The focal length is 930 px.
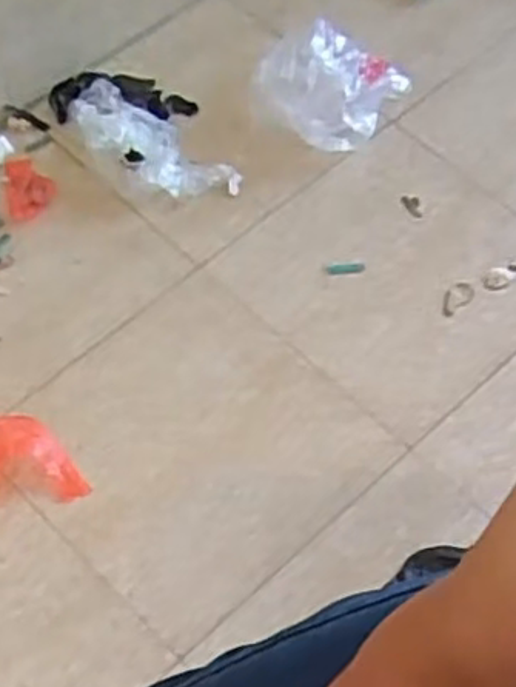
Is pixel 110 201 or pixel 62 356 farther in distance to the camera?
pixel 110 201

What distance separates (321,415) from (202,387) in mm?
119

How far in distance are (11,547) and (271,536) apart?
235 mm

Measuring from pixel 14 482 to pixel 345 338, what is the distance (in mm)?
353

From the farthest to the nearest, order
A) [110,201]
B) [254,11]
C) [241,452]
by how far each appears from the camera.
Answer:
[254,11] > [110,201] > [241,452]

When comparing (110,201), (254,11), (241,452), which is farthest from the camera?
(254,11)

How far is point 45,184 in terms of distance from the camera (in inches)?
41.08

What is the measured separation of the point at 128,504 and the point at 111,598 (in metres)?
0.09

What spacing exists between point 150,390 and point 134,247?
171 millimetres

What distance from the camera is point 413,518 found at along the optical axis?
839 millimetres

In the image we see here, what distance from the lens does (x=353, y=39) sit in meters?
1.14

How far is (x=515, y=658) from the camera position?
1.105 feet

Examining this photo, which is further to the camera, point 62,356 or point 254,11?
point 254,11

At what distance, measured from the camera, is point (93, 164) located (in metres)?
1.05

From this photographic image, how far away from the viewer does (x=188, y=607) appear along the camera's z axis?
79.1 centimetres

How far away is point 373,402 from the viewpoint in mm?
908

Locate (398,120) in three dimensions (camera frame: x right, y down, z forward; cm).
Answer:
(15.7, -24.0, 109.7)

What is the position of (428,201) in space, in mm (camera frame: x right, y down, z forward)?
(185, -148, 1049)

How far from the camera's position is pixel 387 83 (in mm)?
1070

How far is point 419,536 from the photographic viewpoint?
828 mm

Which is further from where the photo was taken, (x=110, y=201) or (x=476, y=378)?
(x=110, y=201)

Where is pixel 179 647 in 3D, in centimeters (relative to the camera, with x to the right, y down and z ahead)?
(-6.8, 26.1, 76.8)

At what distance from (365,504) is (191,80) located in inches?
21.29
